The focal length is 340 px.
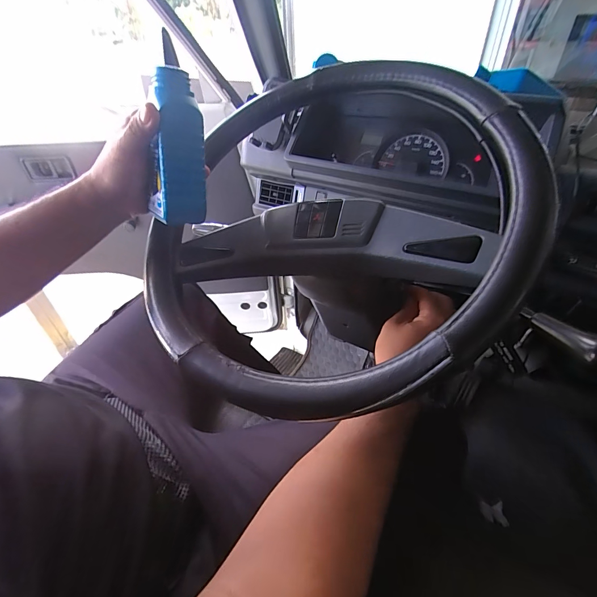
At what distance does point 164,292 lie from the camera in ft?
1.162

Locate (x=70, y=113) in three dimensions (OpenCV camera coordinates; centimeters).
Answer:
(-81.5, -65.9, 120.1)

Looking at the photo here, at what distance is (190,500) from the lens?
1.013ft

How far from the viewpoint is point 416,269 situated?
0.995 ft

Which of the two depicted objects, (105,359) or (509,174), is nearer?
(509,174)

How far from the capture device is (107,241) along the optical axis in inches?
39.12

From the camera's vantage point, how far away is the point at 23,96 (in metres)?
1.179

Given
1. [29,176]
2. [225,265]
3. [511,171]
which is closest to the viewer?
[511,171]

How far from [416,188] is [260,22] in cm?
40.8

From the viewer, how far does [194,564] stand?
27.6 cm

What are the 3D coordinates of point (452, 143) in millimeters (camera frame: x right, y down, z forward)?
(257, -259, 561)

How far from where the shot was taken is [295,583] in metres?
0.210

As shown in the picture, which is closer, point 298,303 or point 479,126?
point 479,126

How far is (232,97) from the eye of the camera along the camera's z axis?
0.825 meters

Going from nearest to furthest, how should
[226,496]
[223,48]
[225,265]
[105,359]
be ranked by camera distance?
[226,496]
[225,265]
[105,359]
[223,48]

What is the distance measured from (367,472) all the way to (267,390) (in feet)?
0.339

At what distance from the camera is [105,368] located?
45.7cm

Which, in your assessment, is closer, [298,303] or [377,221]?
[377,221]

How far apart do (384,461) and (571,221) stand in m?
0.398

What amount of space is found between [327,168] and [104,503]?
1.680ft

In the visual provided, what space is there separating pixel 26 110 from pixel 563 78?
5.239 feet

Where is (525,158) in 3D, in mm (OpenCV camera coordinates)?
(193, -119, 285)

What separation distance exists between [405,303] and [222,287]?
804 mm
